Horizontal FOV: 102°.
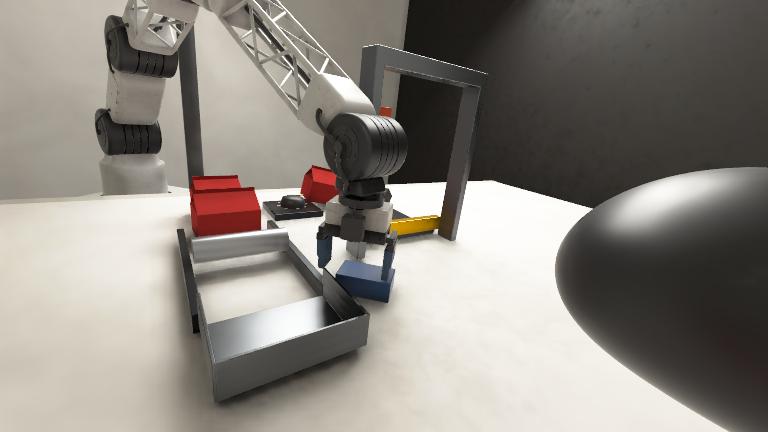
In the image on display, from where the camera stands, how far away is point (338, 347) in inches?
14.18

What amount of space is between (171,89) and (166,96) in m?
0.053

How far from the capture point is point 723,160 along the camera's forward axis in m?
1.245

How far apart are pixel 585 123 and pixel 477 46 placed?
93.1cm

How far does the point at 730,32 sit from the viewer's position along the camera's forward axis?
1.201 meters

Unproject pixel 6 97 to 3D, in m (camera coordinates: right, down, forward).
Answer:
(-1.900, -0.596, 1.572)

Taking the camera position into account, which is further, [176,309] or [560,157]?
[560,157]

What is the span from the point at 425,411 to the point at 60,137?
2391 millimetres

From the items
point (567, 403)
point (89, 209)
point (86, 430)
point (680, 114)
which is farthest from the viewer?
point (680, 114)

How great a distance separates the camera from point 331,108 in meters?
0.427

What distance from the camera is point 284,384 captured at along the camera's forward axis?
13.06 inches

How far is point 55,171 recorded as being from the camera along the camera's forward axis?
175.5cm

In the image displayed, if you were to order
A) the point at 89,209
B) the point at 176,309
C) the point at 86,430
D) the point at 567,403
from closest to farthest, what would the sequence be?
the point at 86,430, the point at 567,403, the point at 176,309, the point at 89,209

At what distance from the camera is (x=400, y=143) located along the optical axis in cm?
44.5

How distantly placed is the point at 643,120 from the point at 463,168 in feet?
4.195

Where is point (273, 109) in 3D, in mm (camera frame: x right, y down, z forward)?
(-814, -784, 2300)

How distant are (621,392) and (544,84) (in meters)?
1.824

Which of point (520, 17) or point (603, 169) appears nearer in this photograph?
point (603, 169)

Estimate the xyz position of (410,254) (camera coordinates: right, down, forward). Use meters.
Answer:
(0.058, 0.084, 0.682)

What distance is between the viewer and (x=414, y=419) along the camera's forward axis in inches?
12.21

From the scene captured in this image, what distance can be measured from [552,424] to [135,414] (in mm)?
403

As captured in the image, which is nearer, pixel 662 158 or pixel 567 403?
pixel 567 403

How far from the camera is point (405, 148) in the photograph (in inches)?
17.96
